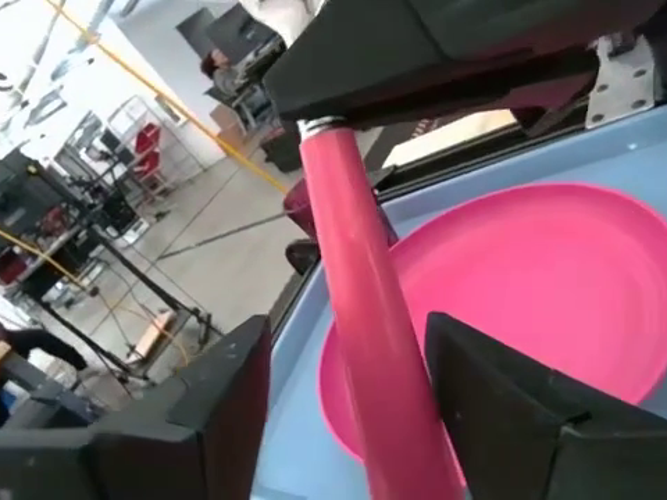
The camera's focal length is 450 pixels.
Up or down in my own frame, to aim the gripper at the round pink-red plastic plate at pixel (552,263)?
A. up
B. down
B.
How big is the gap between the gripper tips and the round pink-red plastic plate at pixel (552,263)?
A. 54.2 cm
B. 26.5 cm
B.
